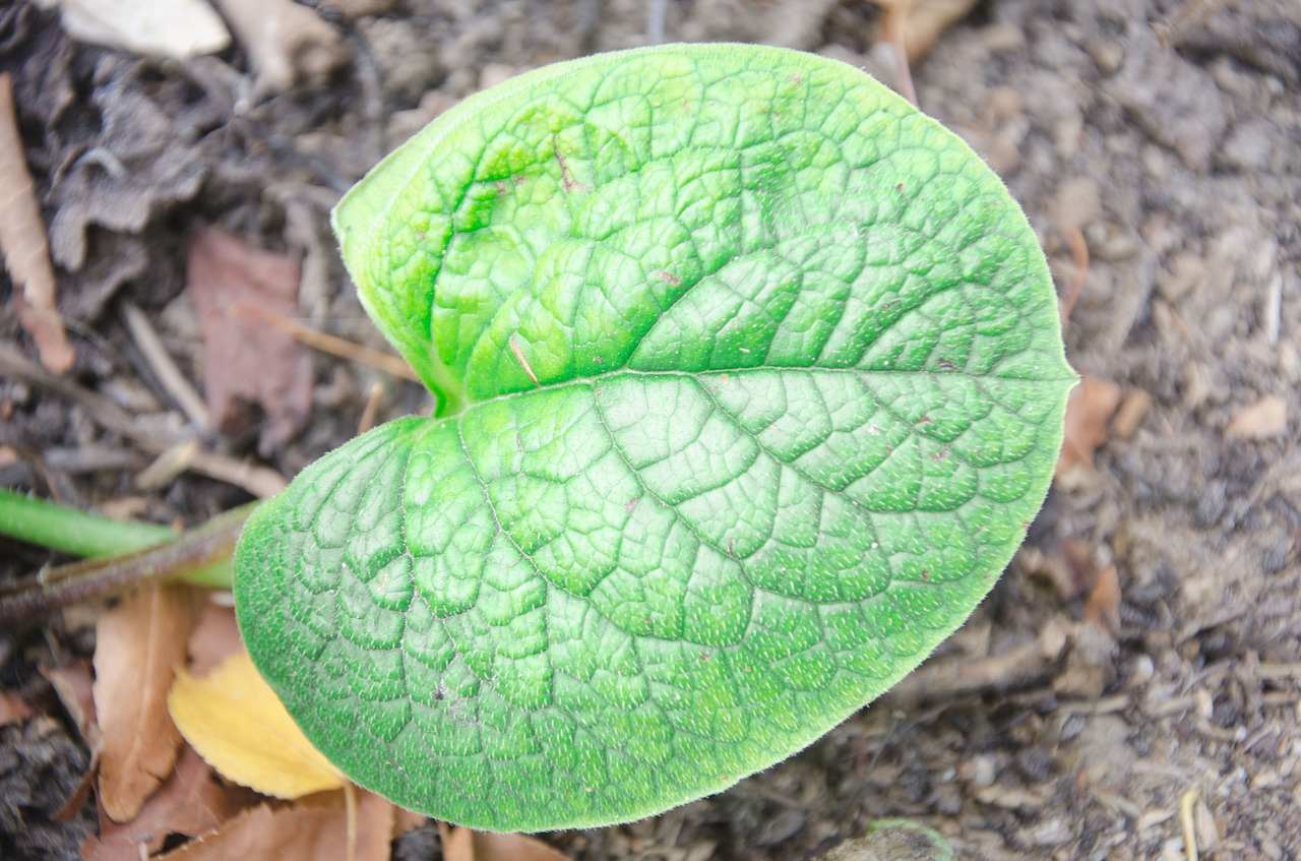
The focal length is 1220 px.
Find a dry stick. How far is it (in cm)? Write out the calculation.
Location: (328, 343)
Edges: (231, 306), (419, 377)
Apparent size = sqrt((419 - 231)^2 + (377 - 306)^2) = 201 px
Physical size: about 3.8 cm
Distance = focal length * physical size / apparent size = 1220 * 3.8 / 201 = 23.1 cm
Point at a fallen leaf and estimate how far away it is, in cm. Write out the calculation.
Location: (138, 694)
Edges: (122, 819), (151, 588)
Apparent size = sqrt((151 - 122)^2 + (819 - 588)^2) = 233 px
Physical size: about 4.0 cm
Distance = focal length * physical size / apparent size = 1220 * 4.0 / 233 = 20.9 cm
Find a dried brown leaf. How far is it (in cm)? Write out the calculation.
Location: (245, 339)
Edges: (217, 229), (276, 445)
Apparent size = sqrt((276 - 217)^2 + (445 - 229)^2) = 224 px
Physical size: about 4.3 cm
Distance = focal length * physical size / apparent size = 1220 * 4.3 / 224 = 23.4 cm
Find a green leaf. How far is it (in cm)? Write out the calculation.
Location: (659, 436)
Edges: (339, 767), (944, 136)
Apparent size = sqrt((944 - 339)^2 + (767 - 136)^2) = 874 px
Physical size: about 11.8 cm
Distance = focal length * physical size / apparent size = 1220 * 11.8 / 874 = 16.5 cm
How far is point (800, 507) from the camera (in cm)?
16.1
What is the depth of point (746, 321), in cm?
16.4
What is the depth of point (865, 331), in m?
0.16
